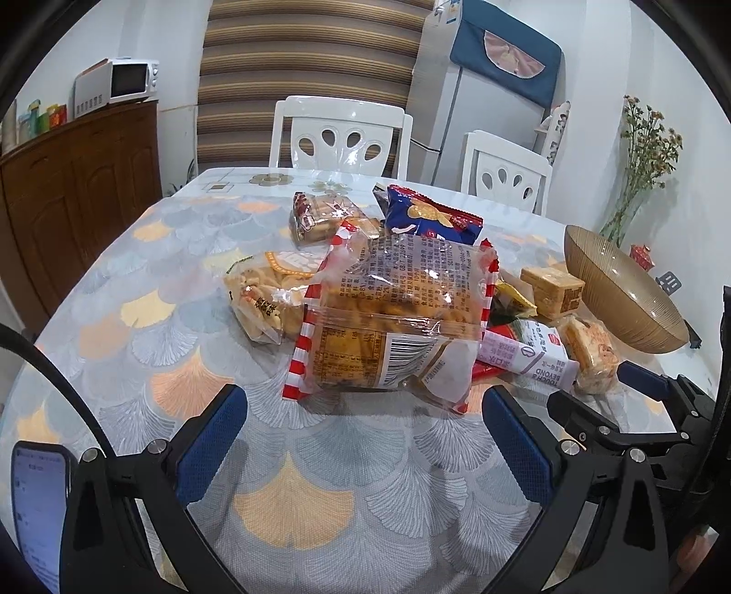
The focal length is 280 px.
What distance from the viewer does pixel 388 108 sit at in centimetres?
59.8

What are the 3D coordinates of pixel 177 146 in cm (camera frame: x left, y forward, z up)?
(113.3, 123.5, 97.1)

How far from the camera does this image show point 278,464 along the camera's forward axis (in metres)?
0.120

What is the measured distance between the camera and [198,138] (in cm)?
127.1

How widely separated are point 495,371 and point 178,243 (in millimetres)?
319

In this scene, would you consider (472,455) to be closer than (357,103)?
Yes

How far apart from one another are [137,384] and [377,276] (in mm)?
160

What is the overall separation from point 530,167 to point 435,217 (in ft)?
2.535

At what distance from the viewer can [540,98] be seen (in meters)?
0.797

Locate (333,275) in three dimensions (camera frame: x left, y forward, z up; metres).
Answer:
(0.014, 0.133, 0.014)

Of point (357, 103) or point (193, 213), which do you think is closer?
point (193, 213)

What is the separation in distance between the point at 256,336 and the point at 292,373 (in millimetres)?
40

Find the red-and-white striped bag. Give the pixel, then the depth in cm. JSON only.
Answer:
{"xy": [389, 320], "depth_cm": 12.9}

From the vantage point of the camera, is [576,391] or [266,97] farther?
[266,97]

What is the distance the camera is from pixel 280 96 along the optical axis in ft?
3.978

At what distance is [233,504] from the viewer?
0.321 ft

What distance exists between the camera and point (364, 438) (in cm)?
14.0

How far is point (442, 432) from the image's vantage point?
14.9 centimetres
